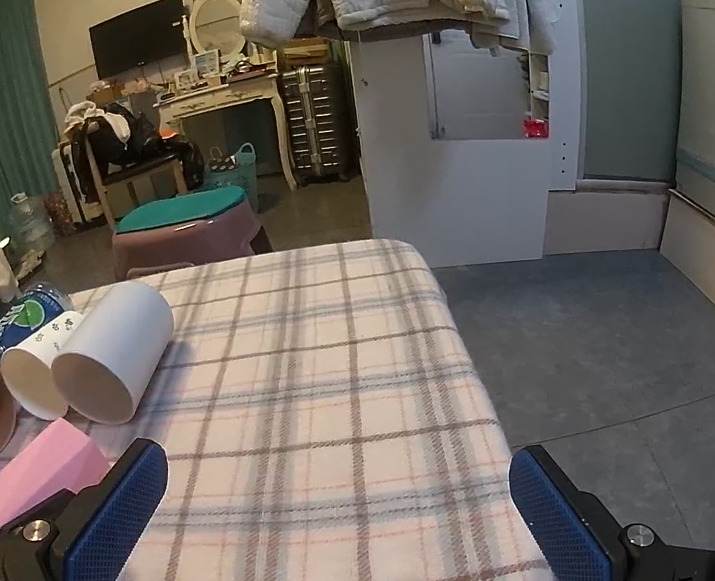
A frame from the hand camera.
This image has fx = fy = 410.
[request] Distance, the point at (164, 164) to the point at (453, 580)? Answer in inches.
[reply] roughly 73.0 inches
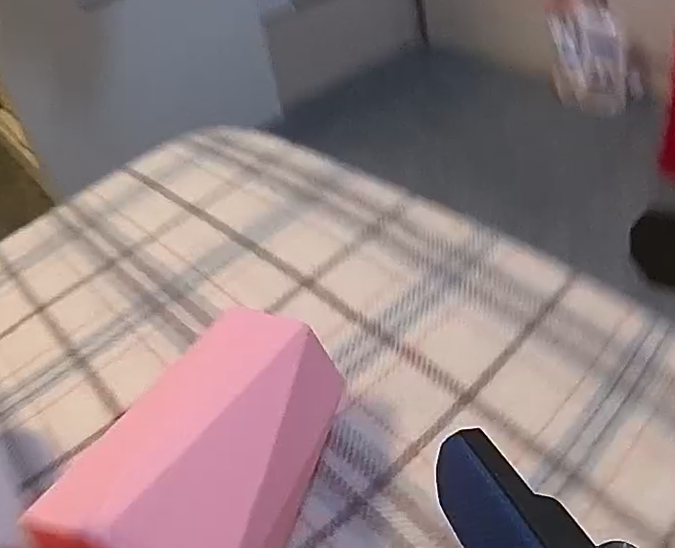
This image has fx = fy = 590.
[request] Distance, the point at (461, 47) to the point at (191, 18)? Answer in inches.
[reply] roughly 33.2 inches
